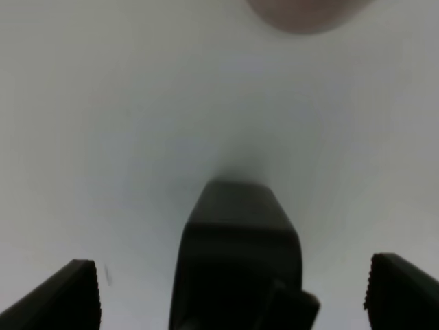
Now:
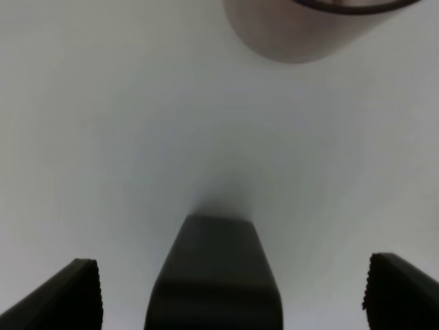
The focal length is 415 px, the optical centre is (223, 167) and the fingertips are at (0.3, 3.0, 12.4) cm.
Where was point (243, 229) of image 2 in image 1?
[261, 192]
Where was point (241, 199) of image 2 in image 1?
[258, 168]
